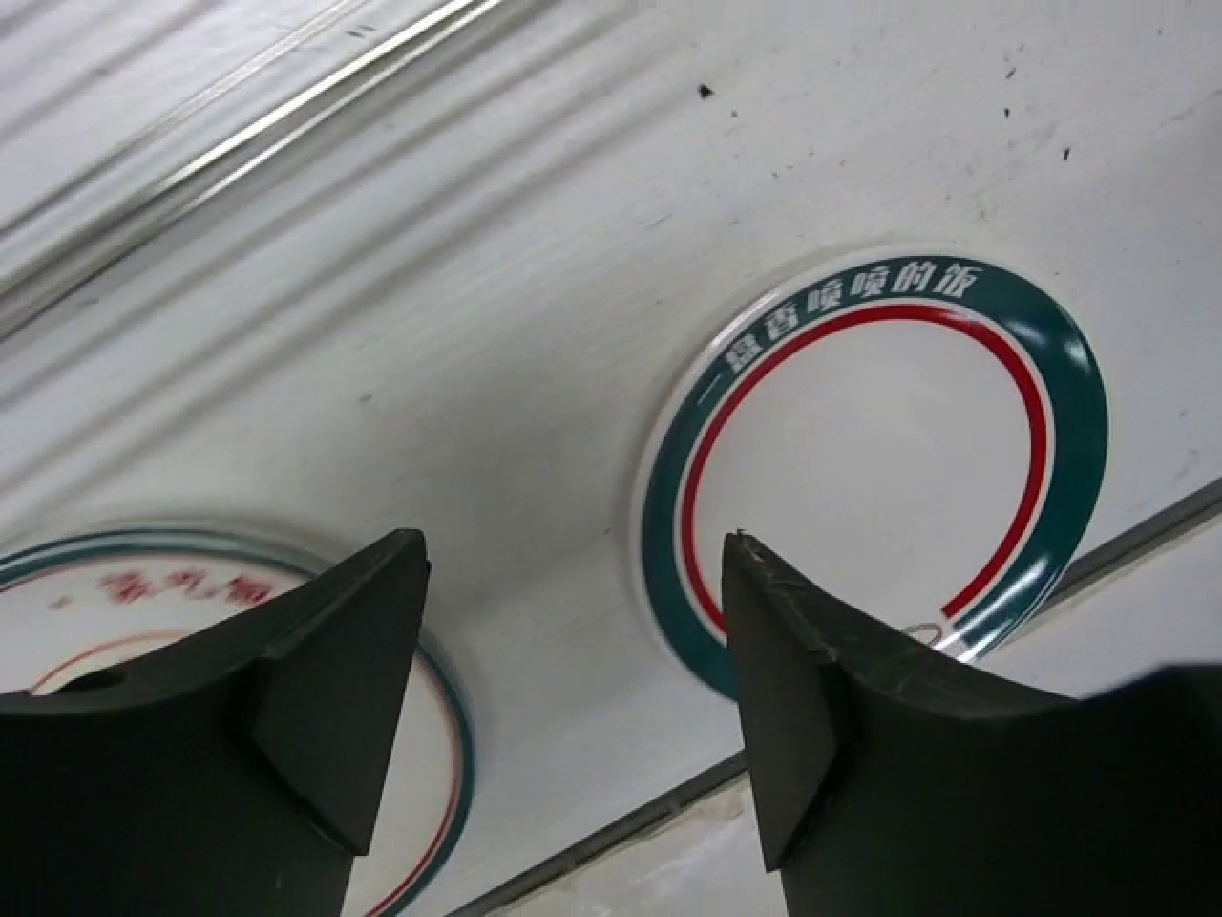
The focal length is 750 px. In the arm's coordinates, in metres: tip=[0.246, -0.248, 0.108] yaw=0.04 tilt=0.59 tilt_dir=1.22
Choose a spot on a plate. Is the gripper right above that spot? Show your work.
Plate: pixel (892, 419)
Where the gripper would land: (505, 420)
Gap right in the image: about 0.139 m
Gap up in the image: about -0.009 m
Image right, in the arm's axes = (cos(yaw), sin(yaw)) = (cos(0.04), sin(0.04)) = (0.999, 0.040)
Image up, in the arm's axes = (-sin(yaw), cos(yaw)) = (-0.040, 0.999)
Move = gap right * image right + gap up * image up = 0.139 * (0.999, 0.040) + (-0.009) * (-0.040, 0.999) = (0.139, -0.003) m
Target = tip + move = (0.246, -0.248) + (0.139, -0.003) = (0.385, -0.251) m
Length of the move = sqrt(0.139^2 + (-0.003)^2) = 0.139 m
Lined up (within 0.02 m)? 0.139 >= 0.02, so no
